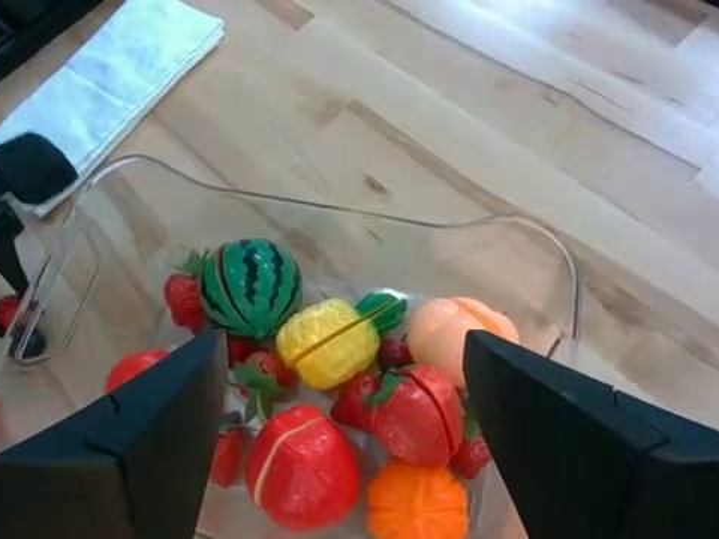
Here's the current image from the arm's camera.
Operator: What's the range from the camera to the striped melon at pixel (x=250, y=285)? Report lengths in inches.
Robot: 10.9 in.
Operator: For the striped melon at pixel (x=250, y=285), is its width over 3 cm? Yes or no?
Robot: Yes.
